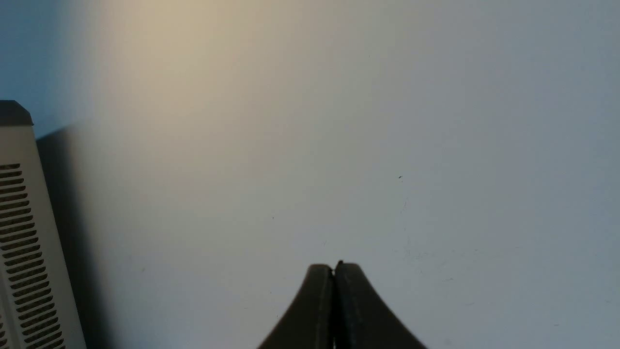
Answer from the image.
Quick one: the surface at <375, 336> nearer the lens than the surface at <559, 286>? Reply YES or NO. YES
Check: the surface at <348, 310> nearer than 40 mm to camera? Reply YES or NO. NO
I'd like the distance from the camera to the surface at <581, 95>. Use mm. Digits only. 233
Is the surface at <571, 37> more distant from the camera than 100 mm? Reply YES or NO. YES
